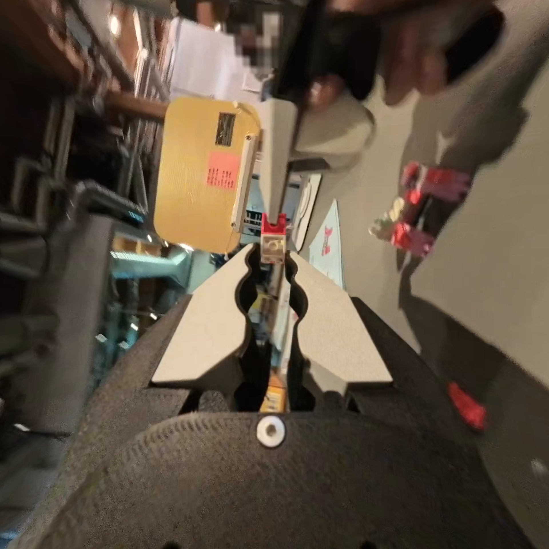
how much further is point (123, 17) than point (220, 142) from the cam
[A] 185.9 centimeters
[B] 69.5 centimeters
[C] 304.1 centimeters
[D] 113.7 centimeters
[C] 304.1 centimeters
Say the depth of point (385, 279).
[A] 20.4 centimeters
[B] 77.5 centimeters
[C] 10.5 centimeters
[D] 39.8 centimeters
[A] 20.4 centimeters
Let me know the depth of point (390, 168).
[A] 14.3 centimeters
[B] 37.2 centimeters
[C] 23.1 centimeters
[C] 23.1 centimeters
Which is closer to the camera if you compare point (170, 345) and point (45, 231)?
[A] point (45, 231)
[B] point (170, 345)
[B] point (170, 345)
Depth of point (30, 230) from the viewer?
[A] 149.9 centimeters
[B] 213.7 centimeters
[B] 213.7 centimeters
